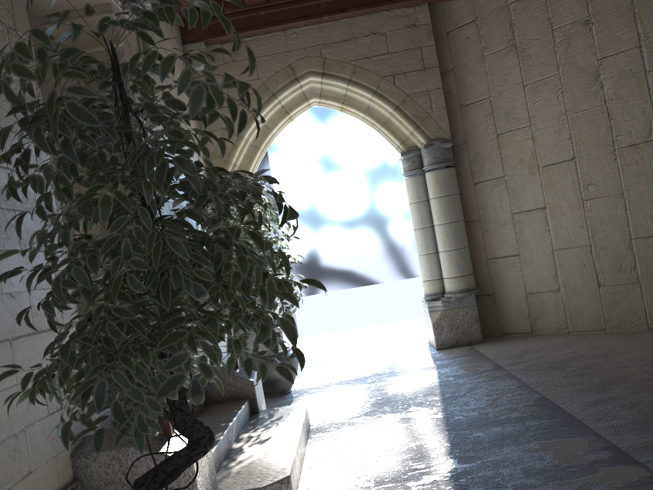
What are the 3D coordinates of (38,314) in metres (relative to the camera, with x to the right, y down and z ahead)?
(-0.96, 0.23, 2.26)

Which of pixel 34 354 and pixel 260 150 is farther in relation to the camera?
pixel 260 150

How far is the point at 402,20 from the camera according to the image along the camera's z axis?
595cm

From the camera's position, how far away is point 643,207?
16.6 ft

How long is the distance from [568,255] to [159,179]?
4.70 m

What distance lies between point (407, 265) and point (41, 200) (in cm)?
643

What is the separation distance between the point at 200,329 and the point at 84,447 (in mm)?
1199

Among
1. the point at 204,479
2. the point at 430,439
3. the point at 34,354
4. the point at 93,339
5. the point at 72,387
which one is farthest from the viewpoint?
the point at 430,439

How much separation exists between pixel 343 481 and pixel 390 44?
418 cm

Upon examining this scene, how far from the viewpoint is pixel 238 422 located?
343 centimetres

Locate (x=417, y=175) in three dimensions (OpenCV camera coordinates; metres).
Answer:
(0.80, -0.61, 6.05)

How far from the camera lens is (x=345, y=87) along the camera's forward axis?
19.7ft

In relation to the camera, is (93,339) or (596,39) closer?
(93,339)

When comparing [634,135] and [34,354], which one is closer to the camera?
[34,354]

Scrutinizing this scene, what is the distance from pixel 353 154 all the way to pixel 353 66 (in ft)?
6.33

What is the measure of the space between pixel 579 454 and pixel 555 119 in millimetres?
3445

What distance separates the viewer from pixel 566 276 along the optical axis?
5527mm

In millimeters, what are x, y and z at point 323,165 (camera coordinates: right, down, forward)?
(-41, -905, 7815)

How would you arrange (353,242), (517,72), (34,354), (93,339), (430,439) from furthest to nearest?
(353,242) → (517,72) → (430,439) → (34,354) → (93,339)

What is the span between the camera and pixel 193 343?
138 centimetres

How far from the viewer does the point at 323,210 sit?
780cm

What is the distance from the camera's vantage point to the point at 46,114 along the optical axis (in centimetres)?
140

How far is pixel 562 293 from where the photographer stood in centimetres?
557
